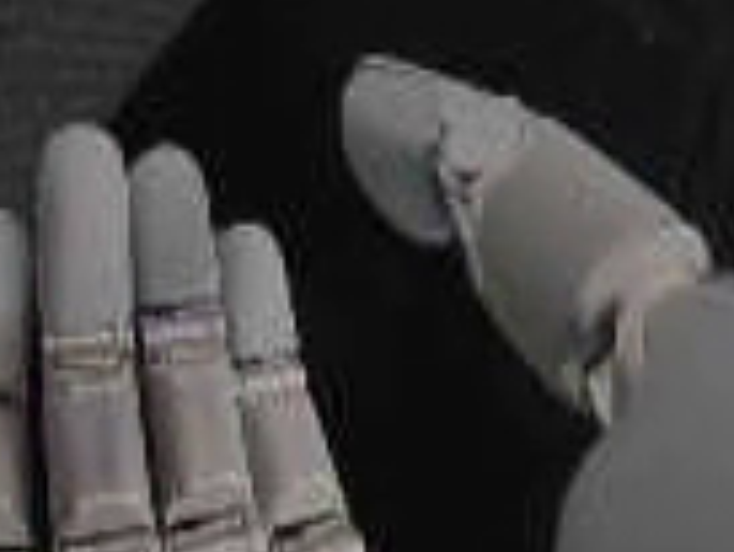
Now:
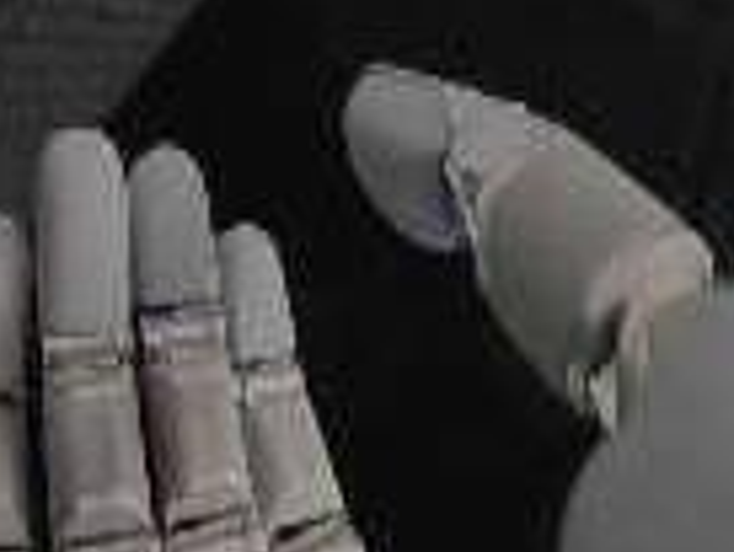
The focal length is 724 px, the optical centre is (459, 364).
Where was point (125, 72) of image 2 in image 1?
[118, 87]
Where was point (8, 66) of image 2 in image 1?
out of view
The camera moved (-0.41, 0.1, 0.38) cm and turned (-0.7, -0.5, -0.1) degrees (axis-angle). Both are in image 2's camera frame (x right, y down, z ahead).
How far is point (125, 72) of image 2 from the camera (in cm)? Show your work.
Match in image 1: (118, 87)
Lens distortion: too large to triangulate
Estimated depth ≈ 27.6 cm
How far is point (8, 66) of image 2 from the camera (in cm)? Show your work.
Match in image 1: out of view, so can't triangulate
Estimated depth ≈ 19.3 cm
